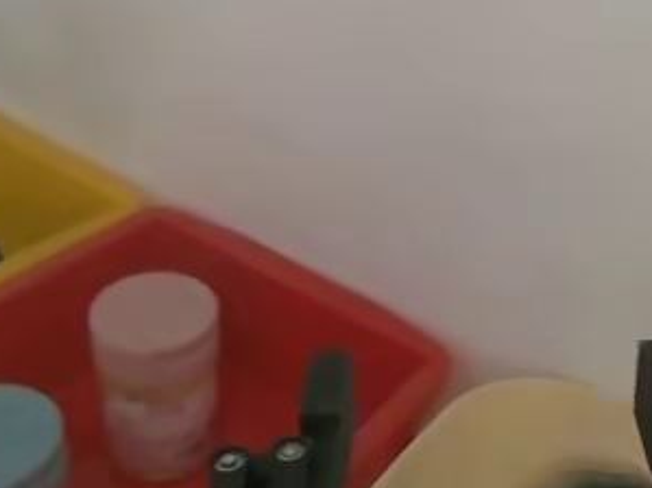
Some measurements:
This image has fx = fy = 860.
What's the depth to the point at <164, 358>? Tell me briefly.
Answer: Roughly 34.6 centimeters.
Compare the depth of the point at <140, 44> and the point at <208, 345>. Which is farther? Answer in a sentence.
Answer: The farther one is the point at <140, 44>.
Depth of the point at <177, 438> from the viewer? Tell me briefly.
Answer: Estimated at 37.3 centimeters.
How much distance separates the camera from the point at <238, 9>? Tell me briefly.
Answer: About 37.1 centimeters.
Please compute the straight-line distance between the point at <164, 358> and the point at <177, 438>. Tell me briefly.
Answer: Just about 4.6 centimeters.
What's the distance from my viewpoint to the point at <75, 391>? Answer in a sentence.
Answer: I'd say 42.5 centimeters.
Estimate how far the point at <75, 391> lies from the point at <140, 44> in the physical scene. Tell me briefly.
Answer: About 16.6 centimeters, straight-line.
